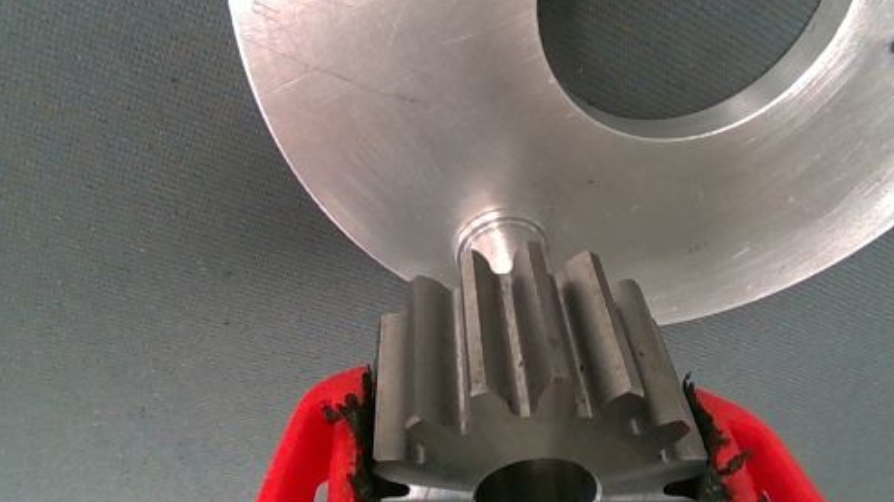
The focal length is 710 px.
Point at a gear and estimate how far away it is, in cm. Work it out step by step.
Position in the image: (537, 435)
Edges: (377, 435), (680, 392)
Span in pixels = √((680 - 377)² + (435 - 392)²) = 306 px
Real span ≈ 3.6 cm
Depth = focal length · real span / span in pixels = 710 · 3.6 / 306 = 8.4 cm
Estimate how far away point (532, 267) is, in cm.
9.3
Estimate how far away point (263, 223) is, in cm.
12.9
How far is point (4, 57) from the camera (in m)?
0.106
